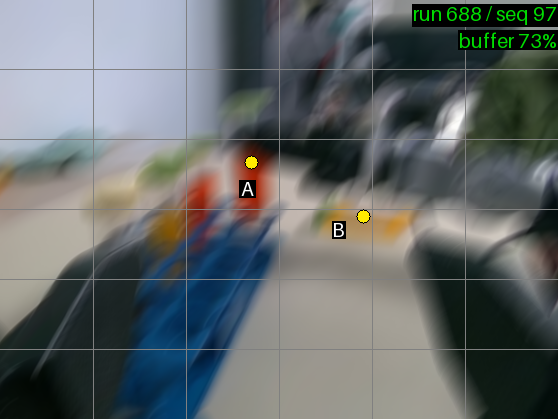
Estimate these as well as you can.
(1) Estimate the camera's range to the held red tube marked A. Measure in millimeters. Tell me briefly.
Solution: It's roughly 355 mm from the lens.
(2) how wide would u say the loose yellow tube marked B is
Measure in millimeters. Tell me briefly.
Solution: 32 mm wide.
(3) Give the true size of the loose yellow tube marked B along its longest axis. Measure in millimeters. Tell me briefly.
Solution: 113 mm end to end.
